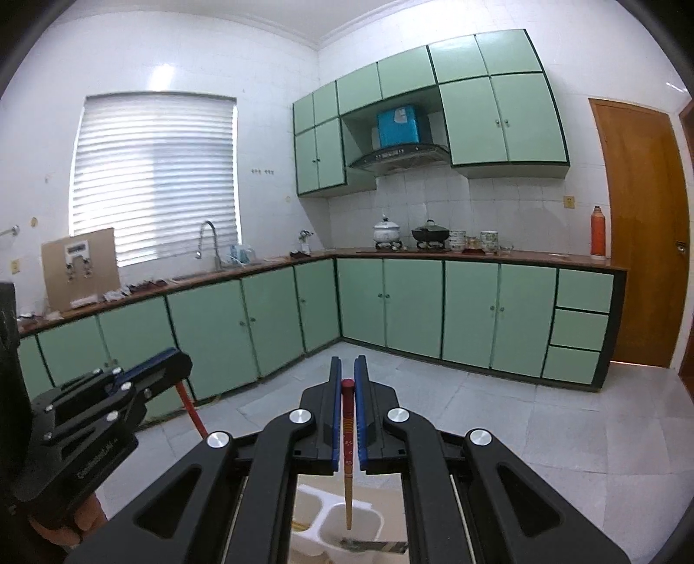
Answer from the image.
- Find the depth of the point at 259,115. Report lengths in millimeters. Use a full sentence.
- The depth of the point at 259,115 is 2036 mm.
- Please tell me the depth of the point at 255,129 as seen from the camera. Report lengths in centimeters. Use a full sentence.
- Seen from the camera, the point at 255,129 lies at a depth of 203.9 cm.
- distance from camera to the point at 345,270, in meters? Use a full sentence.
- The point at 345,270 appears at a camera distance of 2.200 m.
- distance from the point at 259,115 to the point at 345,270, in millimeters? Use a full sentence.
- From the point at 259,115 to the point at 345,270 it is 1754 mm.
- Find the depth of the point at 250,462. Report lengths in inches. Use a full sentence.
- From the viewpoint of this photo, the point at 250,462 is 2.5 in away.
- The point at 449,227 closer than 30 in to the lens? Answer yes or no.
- no
